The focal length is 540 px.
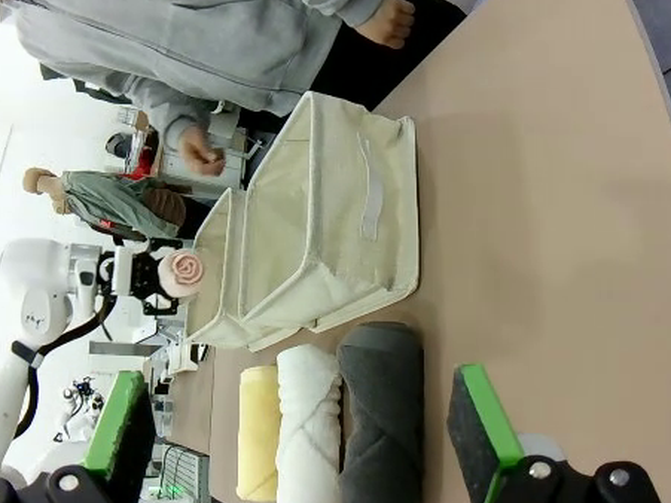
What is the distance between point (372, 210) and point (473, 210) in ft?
0.36

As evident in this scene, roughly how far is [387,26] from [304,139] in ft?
0.65

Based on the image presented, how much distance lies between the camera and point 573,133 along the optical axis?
400 mm

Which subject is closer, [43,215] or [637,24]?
[637,24]

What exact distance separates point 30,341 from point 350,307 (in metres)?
0.56

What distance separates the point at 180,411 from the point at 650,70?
2.59 metres

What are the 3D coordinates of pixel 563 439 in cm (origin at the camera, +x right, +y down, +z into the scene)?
(16.8, 13.8, 35.9)

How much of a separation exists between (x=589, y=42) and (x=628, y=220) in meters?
0.16

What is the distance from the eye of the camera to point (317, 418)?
62.8 centimetres

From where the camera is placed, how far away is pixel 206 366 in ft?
7.17

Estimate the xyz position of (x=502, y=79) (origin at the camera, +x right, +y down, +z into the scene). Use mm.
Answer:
(163, -166, 491)

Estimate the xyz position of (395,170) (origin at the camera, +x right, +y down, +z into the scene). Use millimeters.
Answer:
(68, -91, 605)

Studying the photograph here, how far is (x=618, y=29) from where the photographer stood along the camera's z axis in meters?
0.36

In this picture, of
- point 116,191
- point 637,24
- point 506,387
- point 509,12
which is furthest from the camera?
point 116,191

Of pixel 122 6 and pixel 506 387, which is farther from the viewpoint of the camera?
pixel 122 6

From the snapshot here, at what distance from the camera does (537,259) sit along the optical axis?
16.53 inches

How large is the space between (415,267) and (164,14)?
0.50m

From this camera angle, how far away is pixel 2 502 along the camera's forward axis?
8.1cm

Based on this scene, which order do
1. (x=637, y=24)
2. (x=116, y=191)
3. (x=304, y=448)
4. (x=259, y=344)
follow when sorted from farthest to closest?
(x=116, y=191) → (x=259, y=344) → (x=304, y=448) → (x=637, y=24)

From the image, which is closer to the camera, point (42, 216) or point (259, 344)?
point (259, 344)

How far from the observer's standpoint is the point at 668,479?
0.895 ft

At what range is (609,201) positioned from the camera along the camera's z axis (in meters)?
0.36

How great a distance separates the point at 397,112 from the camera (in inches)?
26.68
